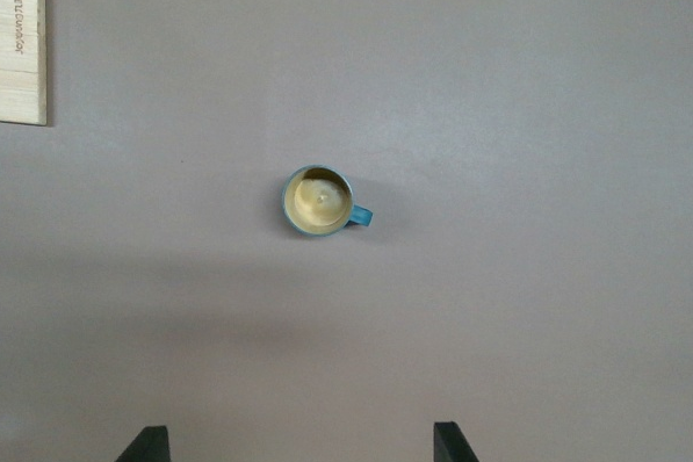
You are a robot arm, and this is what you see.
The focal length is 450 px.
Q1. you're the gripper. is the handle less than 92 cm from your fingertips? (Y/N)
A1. Y

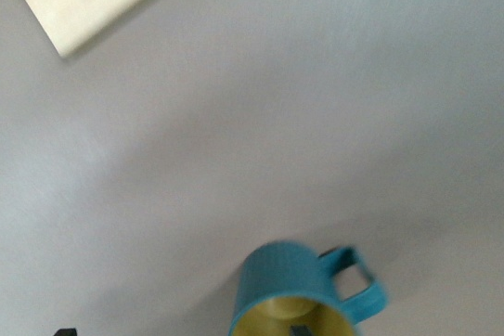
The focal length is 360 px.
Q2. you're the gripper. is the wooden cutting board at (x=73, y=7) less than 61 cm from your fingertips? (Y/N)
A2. Y

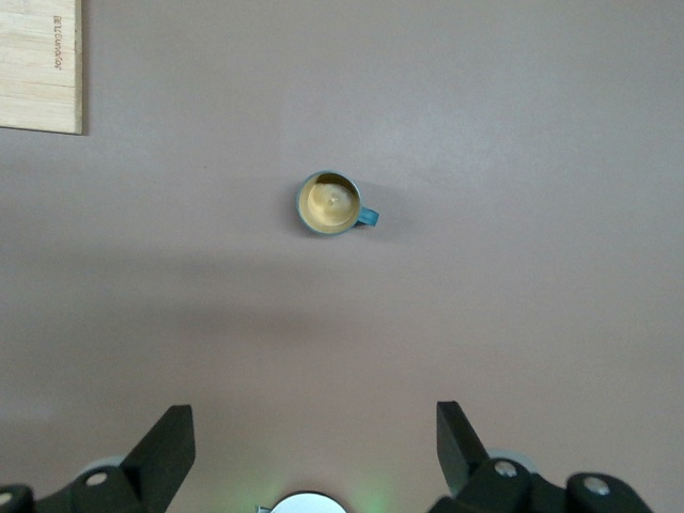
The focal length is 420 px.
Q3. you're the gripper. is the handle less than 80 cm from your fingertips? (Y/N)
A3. Y

